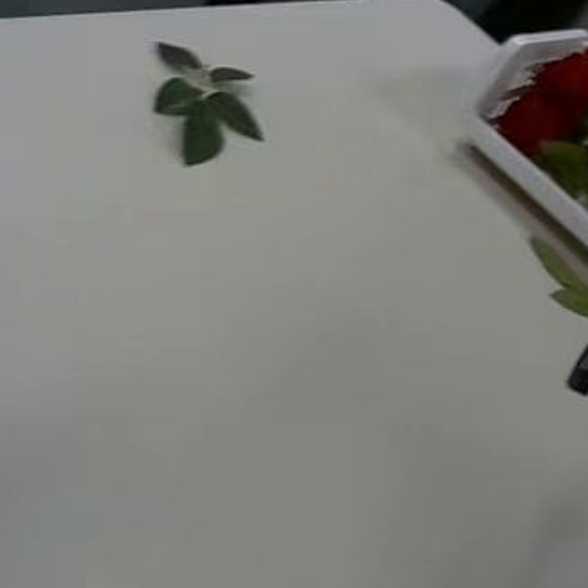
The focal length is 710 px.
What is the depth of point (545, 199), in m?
0.736
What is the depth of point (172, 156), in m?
0.529
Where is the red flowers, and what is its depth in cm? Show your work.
Pixel: (574, 80)
Endpoints: (540, 66), (585, 114)
Apparent size = sqrt((585 - 540)^2 + (114 - 66)^2) = 66 px
Physical size: about 7.9 cm
Depth = focal length * physical size / apparent size = 710 * 7.9 / 66 = 85.0 cm
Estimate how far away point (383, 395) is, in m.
0.467
